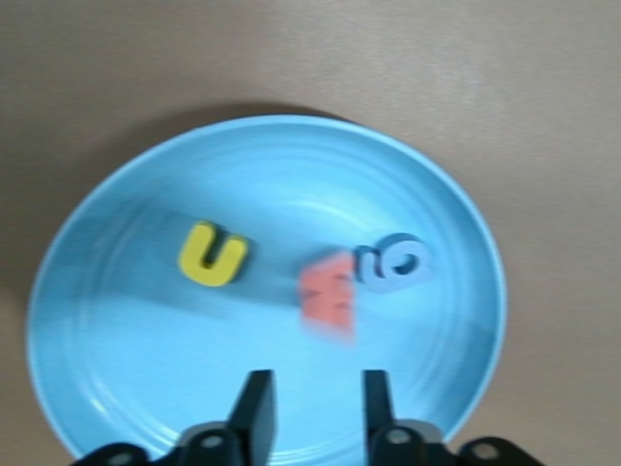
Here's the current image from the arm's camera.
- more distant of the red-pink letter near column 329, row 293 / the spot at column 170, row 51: the red-pink letter near column 329, row 293
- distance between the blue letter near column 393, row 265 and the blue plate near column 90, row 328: 130 mm
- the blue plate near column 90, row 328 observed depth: 216 mm
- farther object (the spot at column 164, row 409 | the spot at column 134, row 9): the spot at column 164, row 409
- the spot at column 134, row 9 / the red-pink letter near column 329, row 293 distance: 138 mm
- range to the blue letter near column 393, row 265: 226 mm
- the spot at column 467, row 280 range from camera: 227 mm
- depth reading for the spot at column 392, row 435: 118 mm
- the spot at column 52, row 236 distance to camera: 212 mm
